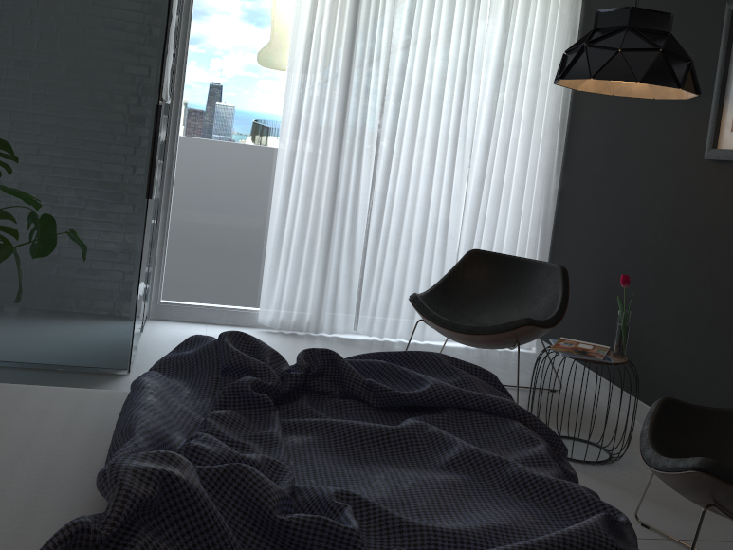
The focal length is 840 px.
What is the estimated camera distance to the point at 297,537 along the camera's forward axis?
138cm

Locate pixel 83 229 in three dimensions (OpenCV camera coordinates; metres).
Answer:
(-1.29, -0.21, 3.84)

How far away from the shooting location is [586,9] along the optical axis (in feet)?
17.2

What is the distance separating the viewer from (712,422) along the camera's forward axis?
2901 mm

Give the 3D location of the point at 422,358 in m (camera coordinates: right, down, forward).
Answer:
(0.15, 0.23, 2.30)

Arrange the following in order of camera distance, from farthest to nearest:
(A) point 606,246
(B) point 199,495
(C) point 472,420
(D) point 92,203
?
(A) point 606,246, (D) point 92,203, (C) point 472,420, (B) point 199,495

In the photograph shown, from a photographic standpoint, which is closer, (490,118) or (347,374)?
(347,374)

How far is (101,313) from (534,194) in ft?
9.40

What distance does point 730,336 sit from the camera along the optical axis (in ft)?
11.8

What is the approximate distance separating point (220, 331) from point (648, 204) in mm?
2552

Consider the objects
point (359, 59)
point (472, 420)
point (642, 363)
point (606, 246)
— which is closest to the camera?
point (472, 420)

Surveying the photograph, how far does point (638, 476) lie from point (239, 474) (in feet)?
8.13

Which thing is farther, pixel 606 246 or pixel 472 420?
pixel 606 246

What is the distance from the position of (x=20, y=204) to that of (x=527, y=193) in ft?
10.2

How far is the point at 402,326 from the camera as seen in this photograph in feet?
17.8

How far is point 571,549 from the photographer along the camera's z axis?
138 cm

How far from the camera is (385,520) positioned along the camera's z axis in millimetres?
1499

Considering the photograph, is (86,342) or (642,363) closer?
(86,342)

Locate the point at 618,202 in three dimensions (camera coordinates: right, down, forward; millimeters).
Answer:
(1408, -405, 4645)

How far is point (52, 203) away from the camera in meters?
3.80

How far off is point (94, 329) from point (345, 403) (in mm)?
2189

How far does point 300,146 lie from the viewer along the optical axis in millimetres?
5107

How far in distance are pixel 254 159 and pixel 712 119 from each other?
2671 mm
